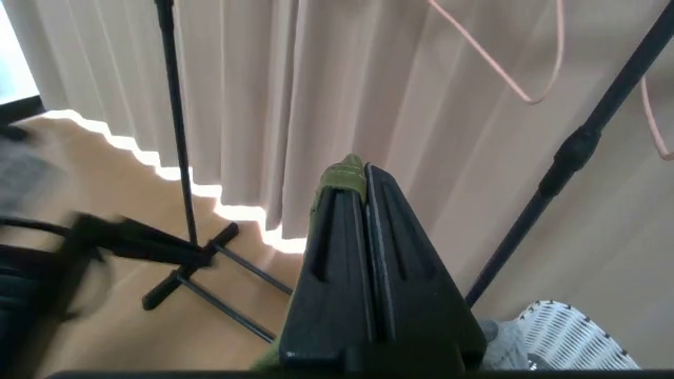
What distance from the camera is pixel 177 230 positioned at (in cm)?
110.4

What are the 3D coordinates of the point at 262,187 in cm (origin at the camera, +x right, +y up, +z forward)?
(-24.1, 1.1, 112.6)

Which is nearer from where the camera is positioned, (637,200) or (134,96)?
(637,200)

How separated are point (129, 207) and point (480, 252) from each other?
111.3 centimetres

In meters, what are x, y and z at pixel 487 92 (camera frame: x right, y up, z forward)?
(0.300, 0.198, 0.682)

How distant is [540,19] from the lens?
577 millimetres

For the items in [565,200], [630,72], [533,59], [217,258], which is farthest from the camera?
[217,258]

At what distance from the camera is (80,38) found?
106.0 cm

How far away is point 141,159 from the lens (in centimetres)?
130.5

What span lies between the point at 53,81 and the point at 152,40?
2.181 feet

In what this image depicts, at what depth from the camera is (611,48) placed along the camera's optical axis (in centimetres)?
55.9

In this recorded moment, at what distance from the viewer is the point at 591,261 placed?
785 millimetres

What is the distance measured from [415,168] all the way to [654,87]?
1.492ft

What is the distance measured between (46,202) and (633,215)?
1640mm

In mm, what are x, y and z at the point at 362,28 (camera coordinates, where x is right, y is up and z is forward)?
(54, 338, 710)

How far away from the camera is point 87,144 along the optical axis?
4.371 feet

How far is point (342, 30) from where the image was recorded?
0.728 m

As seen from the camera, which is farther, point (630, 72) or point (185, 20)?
point (185, 20)

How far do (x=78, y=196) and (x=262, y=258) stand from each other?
679mm

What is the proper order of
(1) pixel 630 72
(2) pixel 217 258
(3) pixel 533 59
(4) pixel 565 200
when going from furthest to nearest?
(2) pixel 217 258 > (4) pixel 565 200 > (3) pixel 533 59 > (1) pixel 630 72

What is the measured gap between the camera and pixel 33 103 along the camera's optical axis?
1464mm

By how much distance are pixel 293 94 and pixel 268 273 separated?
1.787 ft

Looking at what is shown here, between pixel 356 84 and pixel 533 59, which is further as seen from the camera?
pixel 356 84
